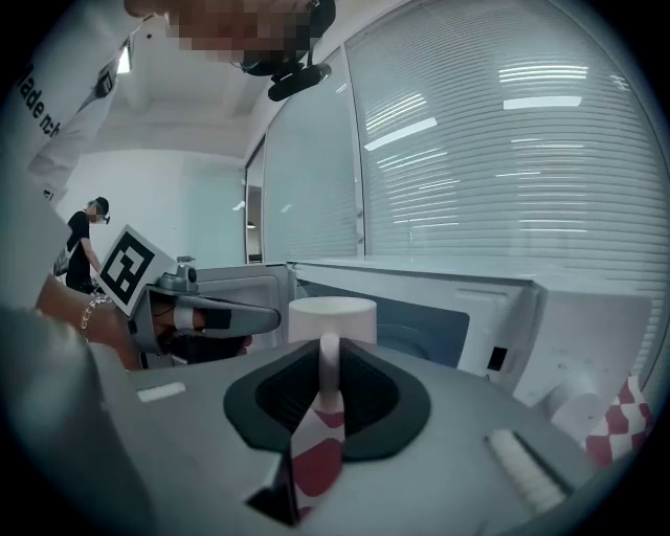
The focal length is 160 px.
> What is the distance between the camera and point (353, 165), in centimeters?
58 centimeters
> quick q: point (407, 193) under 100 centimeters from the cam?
yes
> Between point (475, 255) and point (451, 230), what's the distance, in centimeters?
9 centimeters
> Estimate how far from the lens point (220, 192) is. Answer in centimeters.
189 centimeters
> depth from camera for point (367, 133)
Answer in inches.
20 inches
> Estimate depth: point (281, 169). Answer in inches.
43 inches
